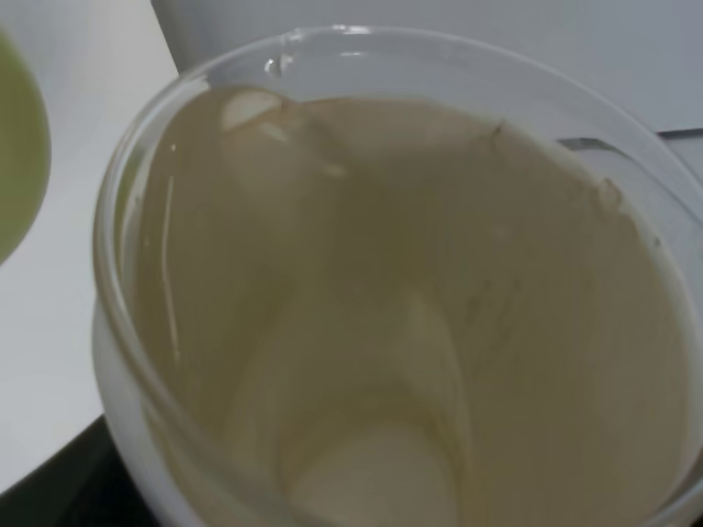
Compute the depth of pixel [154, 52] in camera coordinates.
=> The range from the camera to pixel [154, 52] is 0.311 metres.
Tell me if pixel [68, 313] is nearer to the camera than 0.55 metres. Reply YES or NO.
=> YES.
